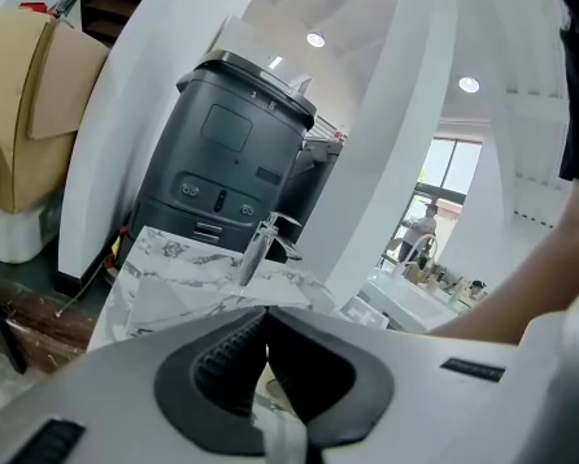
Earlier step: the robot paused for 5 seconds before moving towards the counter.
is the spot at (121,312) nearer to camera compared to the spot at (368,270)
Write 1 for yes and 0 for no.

1

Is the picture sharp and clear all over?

No, it looks rather soft and hazy, and the window area is very bright.

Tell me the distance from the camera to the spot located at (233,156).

Approximately 25.1in.

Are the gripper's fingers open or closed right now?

The dark fingers look closed, with their tips meeting or nearly meeting.

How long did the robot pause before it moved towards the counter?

It paused for 5 seconds.

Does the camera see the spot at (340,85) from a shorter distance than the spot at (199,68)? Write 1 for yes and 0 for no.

0

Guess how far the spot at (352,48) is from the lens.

Approximately 153.1in.

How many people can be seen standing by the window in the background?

Just one

